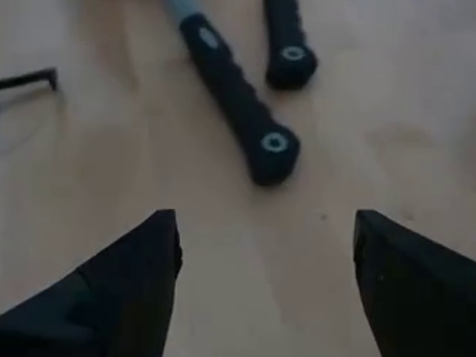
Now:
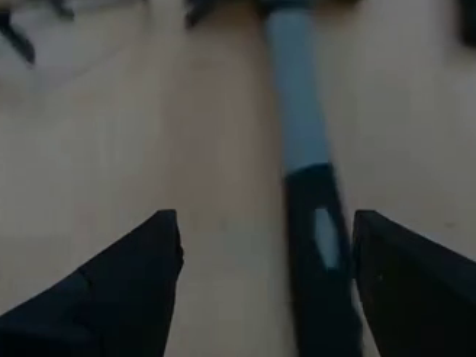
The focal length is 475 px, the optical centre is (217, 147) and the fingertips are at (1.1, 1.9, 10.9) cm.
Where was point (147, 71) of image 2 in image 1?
[60, 142]
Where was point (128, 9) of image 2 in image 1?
[42, 99]
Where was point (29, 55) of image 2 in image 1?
out of view
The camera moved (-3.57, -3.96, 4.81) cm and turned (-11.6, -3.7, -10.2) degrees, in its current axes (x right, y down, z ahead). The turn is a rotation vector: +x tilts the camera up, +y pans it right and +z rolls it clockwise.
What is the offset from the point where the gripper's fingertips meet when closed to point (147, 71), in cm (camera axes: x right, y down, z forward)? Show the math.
Match in image 1: (60, 142)
Lens distortion: small
With the camera's turn undone = (60, 142) rotated by (11.6, 3.7, 10.2) degrees = (101, 20)
Disparity in y = 20 - 71 = -51 px
Pixels from centre = 20 - 147 = -127 px
Depth = (focal length * move down - pixels from centre * move ahead) / disparity = (475 * (-3.96) - (-127) * 4.81) / (-51) = (-1881 - (-610.87)) / (-51) = -1270.13 / (-51) = 24.9 cm
Right of the camera = (x - centre x) * depth / focal length = (147 - 217) * 24.9 / 475 = -3.7 cm
Down from the camera = (y - centre y) * depth / focal length = (71 - 147) * 24.9 / 475 = -4.0 cm
From the fingertips = (right, down, depth) - fingertips = (-3.7, -4.0, 24.9) - (1.1, 1.9, 10.9) = (-4.8, -5.9, 14.0) cm
Would closing now pinch that exact spot? no
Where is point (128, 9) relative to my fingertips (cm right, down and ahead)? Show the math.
Match in image 1: (42, 99)
Lens distortion: small
With the camera's turn undone = (42, 99) rotated by (11.6, 3.7, 10.2) degrees = (89, -28)
Disparity in x = 89 - 128 = -39 px
Pixels from centre = 89 - 217 = -128 px
Depth = (focal length * move right - pixels from centre * move ahead) / disparity = (475 * (-3.57) - (-128) * 4.81) / (-39) = (-1695.75 - (-615.68)) / (-39) = -1080.07 / (-39) = 27.7 cm
Right of the camera = (x - centre x) * depth / focal length = (128 - 217) * 27.7 / 475 = -5.2 cm
Down from the camera = (y - centre y) * depth / focal length = (9 - 147) * 27.7 / 475 = -8.0 cm
From the fingertips = (right, down, depth) - fingertips = (-5.2, -8.0, 27.7) - (1.1, 1.9, 10.9) = (-6.3, -9.9, 16.8) cm
Would closing now pinch that exact spot? no
